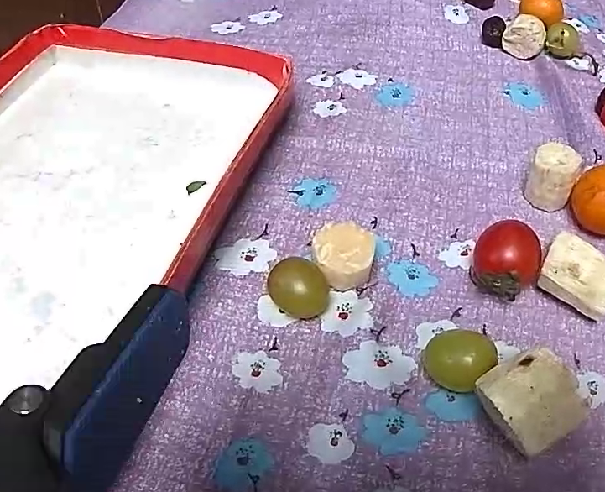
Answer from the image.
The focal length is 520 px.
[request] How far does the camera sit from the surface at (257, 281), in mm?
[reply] 229 millimeters.
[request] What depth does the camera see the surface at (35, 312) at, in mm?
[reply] 211 millimeters.
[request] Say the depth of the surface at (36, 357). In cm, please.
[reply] 19.7 centimeters.
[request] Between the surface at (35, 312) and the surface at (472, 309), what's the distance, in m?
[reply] 0.191 meters.
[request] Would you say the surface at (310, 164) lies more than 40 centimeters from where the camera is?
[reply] No.
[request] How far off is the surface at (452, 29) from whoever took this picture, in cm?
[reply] 35.7 centimeters.
